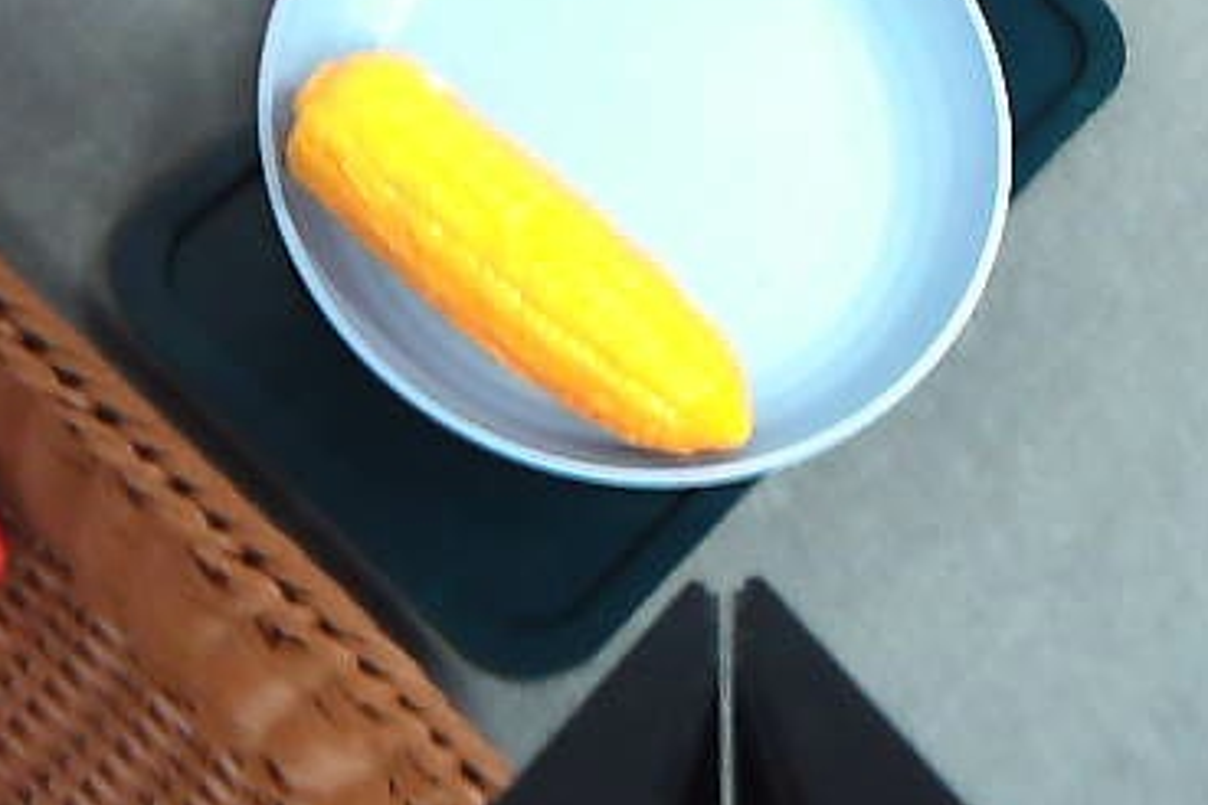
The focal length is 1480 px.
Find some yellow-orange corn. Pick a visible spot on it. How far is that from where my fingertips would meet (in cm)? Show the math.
Where the fingertips would meet: at (740, 620), depth ≈ 12.3 cm
Yellow-orange corn: at (515, 253), depth ≈ 36.1 cm
Ahead = object depth − fingertip depth = 36.1 − 12.3 = 23.8 cm
Right of the fingertips ≈ -5.3 cm
Down from the fingertips ≈ -3.2 cm
Straight-line distance = √(ahead² + right² + down²) = √(23.8² + (-5.3)² + (-3.2)²) = 24.6 cm
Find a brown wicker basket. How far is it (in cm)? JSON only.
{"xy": [21, 721], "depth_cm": 34.1}
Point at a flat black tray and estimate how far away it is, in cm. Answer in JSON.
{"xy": [479, 561], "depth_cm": 37.6}
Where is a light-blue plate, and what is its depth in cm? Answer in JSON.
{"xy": [738, 4], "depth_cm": 43.9}
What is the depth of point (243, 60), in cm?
41.1
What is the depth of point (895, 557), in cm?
39.8
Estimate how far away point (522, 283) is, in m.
0.360
